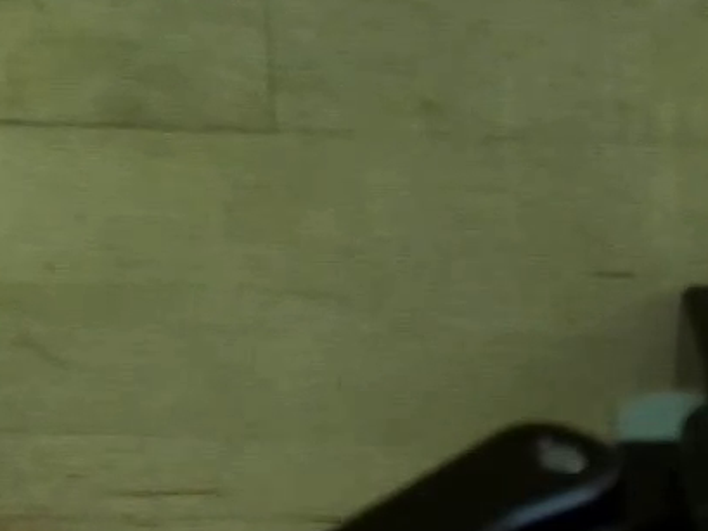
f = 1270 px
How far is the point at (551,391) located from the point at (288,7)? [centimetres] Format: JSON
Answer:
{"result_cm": 6.4}
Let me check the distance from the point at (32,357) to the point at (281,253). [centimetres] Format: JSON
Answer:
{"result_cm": 4.0}
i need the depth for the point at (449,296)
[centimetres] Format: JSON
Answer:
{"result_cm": 17.5}
